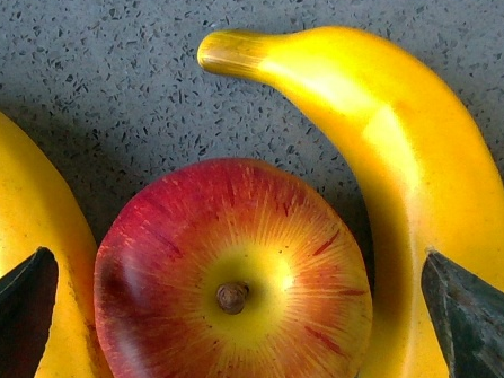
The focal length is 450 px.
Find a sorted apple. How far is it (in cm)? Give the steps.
Pixel: (233, 293)
Edge pixels: (95, 296), (370, 296)
Apparent size = 370 - 95 = 275 px
Physical size ≈ 6.6 cm
Distance from the camera = focal length · physical size / apparent size = 450 · 6.6 / 275 = 10.8 cm
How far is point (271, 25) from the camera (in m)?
0.18
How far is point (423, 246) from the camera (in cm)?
13.4
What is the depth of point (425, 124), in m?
0.14
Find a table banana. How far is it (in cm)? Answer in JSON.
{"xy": [414, 149], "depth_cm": 13.7}
